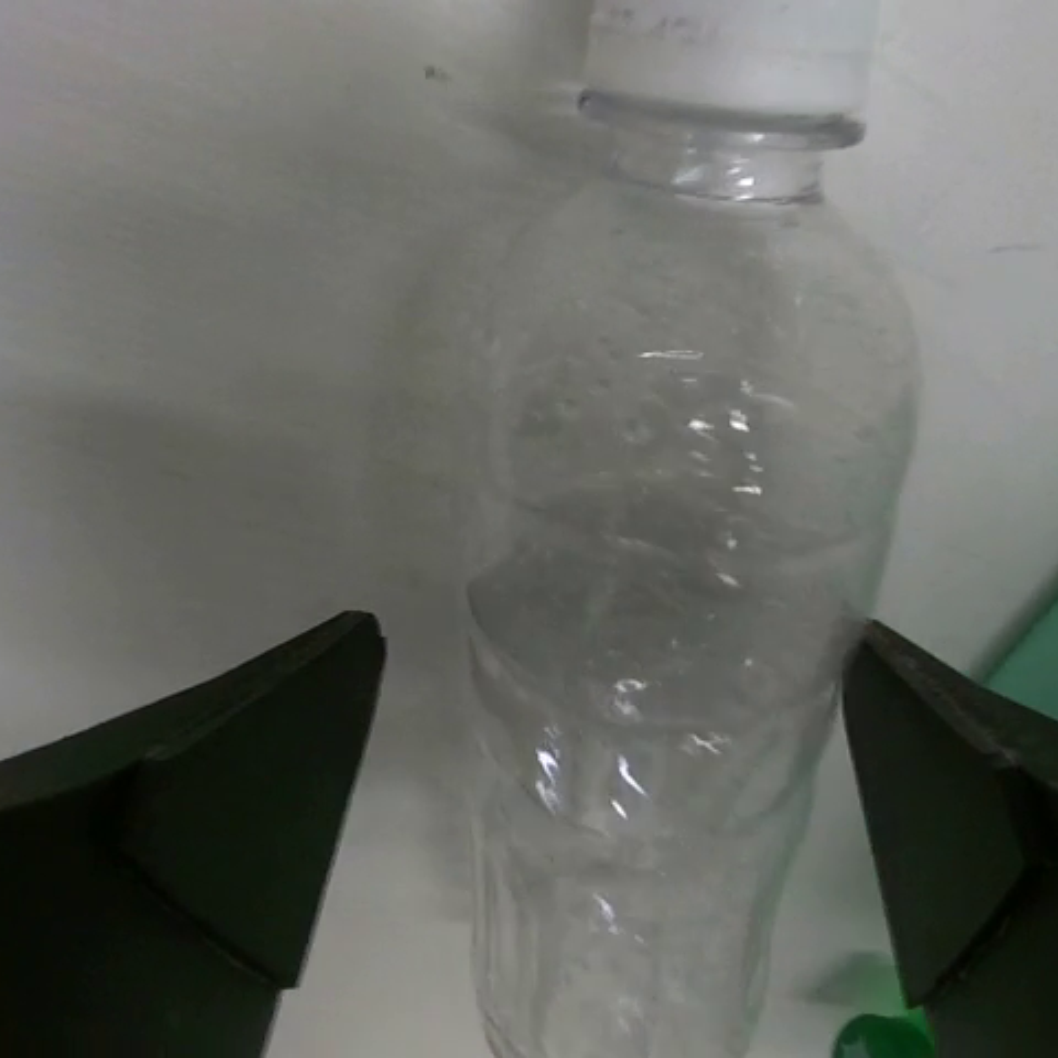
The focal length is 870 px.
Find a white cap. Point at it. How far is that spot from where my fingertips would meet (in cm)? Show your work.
Where the fingertips would meet: at (604, 634), depth ≈ 14.9 cm
White cap: at (730, 54), depth ≈ 11.9 cm
Forward = object depth - fingertip depth = 11.9 - 14.9 = -3.0 cm
Right of the fingertips ≈ 1.9 cm
Down from the fingertips ≈ -8.4 cm
Total distance = √(forward² + right² + down²) = √((-3.0)² + 1.9² + (-8.4)²) = 9.1 cm
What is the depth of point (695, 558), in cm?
15.6
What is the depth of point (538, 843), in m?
0.185
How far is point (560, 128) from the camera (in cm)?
12.4
